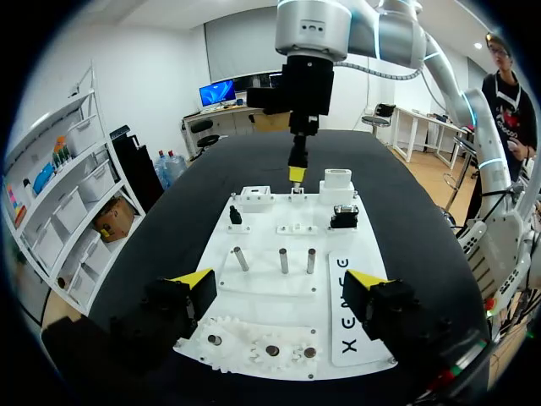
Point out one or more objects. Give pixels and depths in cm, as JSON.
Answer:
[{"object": "small black knob", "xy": [236, 215], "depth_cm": 25.8}]

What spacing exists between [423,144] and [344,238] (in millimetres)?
3200

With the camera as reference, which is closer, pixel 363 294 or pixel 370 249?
pixel 363 294

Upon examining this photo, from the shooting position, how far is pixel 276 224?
0.916 ft

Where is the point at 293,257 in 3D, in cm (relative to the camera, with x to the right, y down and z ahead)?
(1.9, 6.6, 22.4)

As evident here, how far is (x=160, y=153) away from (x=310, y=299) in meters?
2.295

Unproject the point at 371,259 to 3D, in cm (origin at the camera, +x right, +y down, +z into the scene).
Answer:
(12.3, 7.0, 20.7)

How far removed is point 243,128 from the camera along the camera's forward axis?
8.774ft

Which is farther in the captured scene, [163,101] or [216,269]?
[163,101]

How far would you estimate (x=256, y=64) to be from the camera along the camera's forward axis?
230.7 cm

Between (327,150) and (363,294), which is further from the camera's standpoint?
(327,150)

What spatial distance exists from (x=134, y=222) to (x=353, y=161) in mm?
1738

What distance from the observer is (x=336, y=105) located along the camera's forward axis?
2393mm

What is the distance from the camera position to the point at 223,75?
247.5 cm

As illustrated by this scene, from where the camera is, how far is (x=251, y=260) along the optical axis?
0.738ft

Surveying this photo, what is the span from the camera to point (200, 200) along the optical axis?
0.371 meters

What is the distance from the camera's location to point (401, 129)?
2073 mm

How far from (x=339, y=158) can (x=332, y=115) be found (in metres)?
2.531
